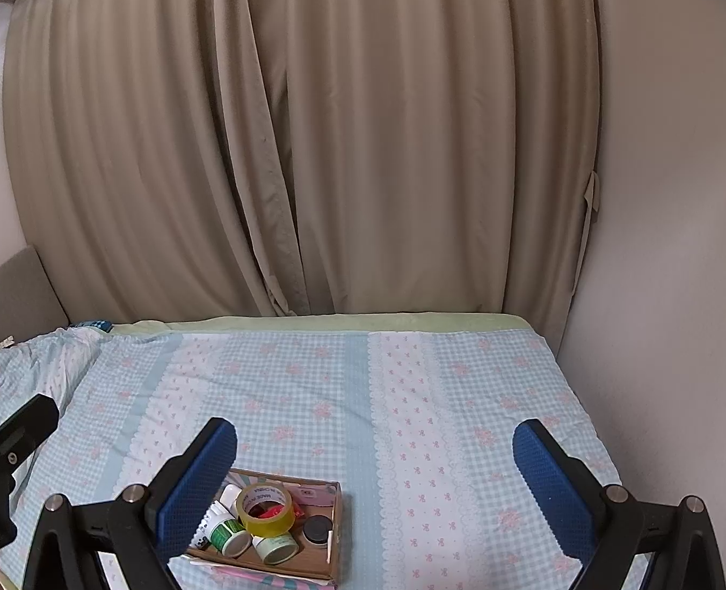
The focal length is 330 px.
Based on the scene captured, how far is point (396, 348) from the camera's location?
2.828ft

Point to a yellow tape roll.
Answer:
[268, 510]

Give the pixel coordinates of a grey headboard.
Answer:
[1,295]

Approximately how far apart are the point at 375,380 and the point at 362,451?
19.9 centimetres

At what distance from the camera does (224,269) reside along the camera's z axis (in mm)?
1007

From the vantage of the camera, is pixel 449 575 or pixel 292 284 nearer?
pixel 449 575

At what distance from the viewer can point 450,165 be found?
788mm

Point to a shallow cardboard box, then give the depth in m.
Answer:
(336, 531), 0.392 m

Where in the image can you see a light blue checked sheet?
(425, 392)

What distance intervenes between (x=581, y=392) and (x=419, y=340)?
1.798 feet

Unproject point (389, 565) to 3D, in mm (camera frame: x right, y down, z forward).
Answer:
(41, 430, 400)

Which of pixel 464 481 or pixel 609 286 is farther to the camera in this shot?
pixel 609 286

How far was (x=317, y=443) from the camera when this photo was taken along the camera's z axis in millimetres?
623

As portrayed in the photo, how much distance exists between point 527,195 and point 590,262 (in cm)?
27.4

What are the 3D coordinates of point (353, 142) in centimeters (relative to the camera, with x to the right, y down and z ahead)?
(-2.7, -39.6, 79.5)

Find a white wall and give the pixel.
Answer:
[694,284]

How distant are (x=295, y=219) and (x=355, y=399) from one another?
0.565 metres

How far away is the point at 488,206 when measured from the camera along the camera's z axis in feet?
2.820

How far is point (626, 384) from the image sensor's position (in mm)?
622

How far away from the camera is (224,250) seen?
986 mm

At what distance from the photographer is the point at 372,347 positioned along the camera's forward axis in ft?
2.845

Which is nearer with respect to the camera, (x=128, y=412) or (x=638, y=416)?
(x=638, y=416)
